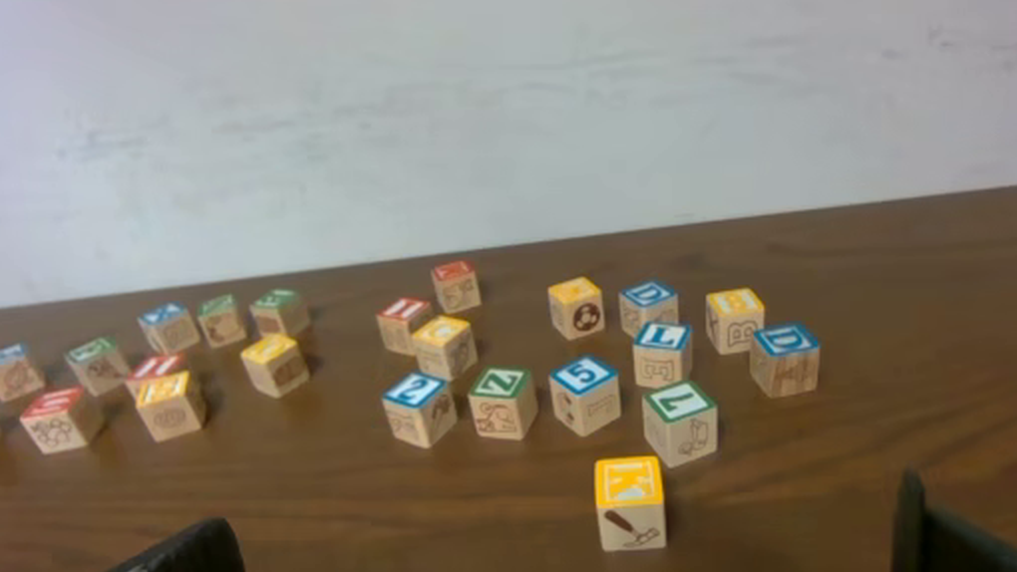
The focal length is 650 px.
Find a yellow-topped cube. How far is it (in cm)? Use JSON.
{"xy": [627, 477], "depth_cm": 29.8}
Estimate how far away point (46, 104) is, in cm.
55.4
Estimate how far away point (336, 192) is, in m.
0.596
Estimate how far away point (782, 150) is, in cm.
57.7
